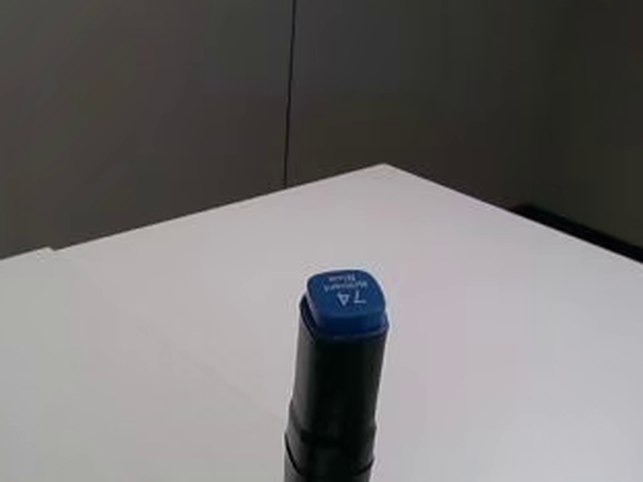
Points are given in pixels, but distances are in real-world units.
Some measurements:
From point (565, 435) to point (120, 7) it is 120.8 centimetres.
From the camera's viewpoint, the closer of point (27, 338) and point (328, 357) is point (328, 357).
Point (588, 295) has a depth from the camera of 92.5 centimetres.
The photo places point (565, 435) at a depth of 68.4 centimetres.
The depth of point (285, 283) is 88.5 centimetres.
Point (149, 322) lies at roughly 78.5 centimetres from the camera.
The depth of point (120, 7) is 155.0 centimetres.
